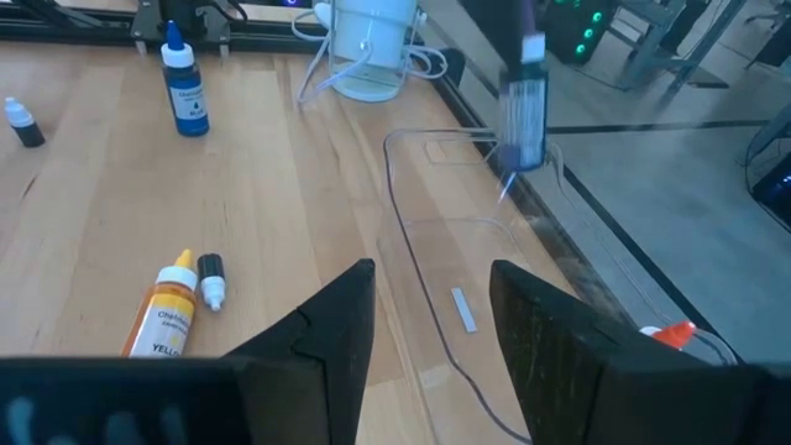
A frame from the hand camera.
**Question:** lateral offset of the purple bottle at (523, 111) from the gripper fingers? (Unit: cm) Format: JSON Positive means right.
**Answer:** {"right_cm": 8.5}

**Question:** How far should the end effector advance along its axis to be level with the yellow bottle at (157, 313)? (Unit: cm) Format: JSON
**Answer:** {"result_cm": 13.5}

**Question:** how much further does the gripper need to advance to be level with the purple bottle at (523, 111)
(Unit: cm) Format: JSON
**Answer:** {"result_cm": 21.3}

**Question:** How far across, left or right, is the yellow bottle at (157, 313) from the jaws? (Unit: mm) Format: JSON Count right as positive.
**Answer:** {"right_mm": -169}

